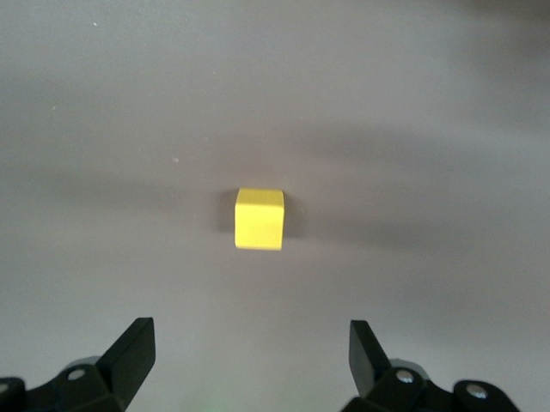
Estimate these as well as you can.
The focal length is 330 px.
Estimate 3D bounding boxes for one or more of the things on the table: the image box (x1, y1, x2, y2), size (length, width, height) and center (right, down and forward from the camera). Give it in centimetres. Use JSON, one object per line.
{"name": "yellow cube", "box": [235, 188, 284, 250], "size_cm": [5.1, 5.0, 5.2], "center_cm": [-1.6, 1.1, 36.8]}

